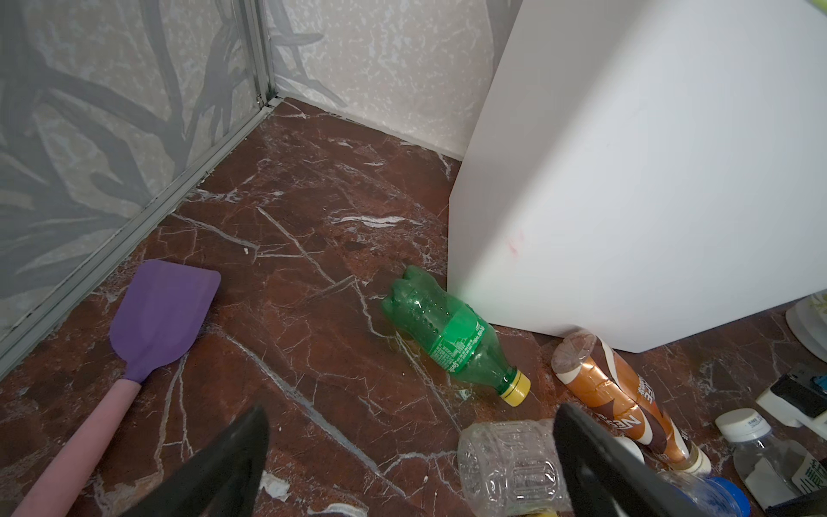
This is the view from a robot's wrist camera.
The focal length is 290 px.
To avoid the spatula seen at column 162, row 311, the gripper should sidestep right.
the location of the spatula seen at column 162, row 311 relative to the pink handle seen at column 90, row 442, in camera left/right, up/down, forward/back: 0 inches to the right, 3 inches up and 2 inches forward
